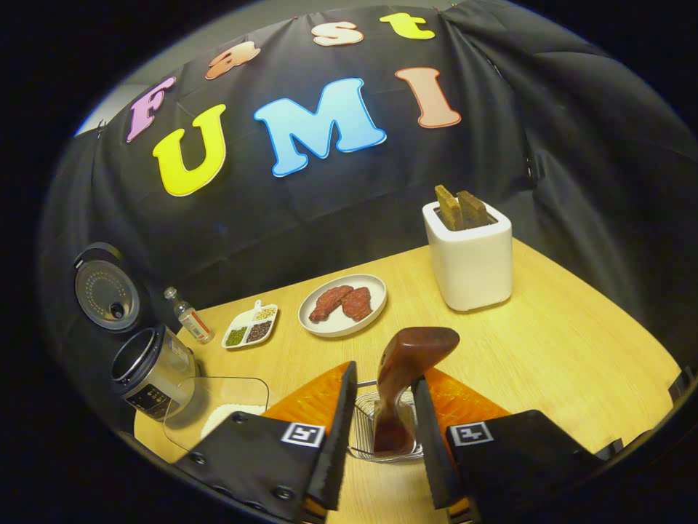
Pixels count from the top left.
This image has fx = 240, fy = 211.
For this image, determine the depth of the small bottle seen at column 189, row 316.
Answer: 50.7 cm
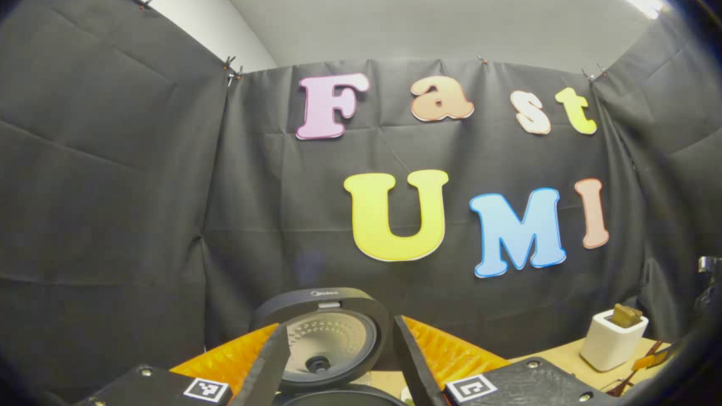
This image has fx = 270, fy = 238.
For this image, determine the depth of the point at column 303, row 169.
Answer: 95.2 cm
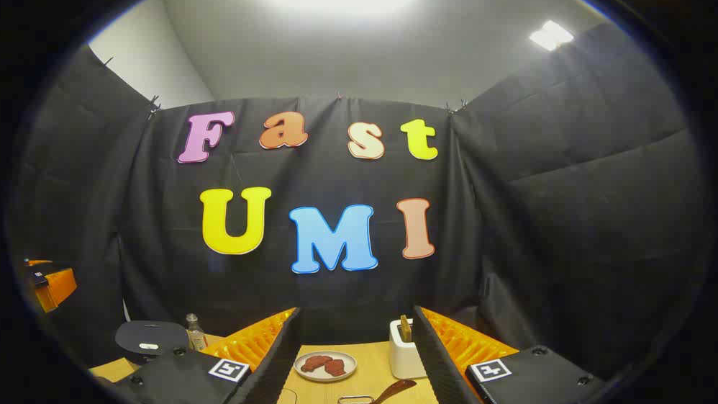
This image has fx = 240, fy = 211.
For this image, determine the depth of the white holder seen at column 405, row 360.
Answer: 46.2 cm
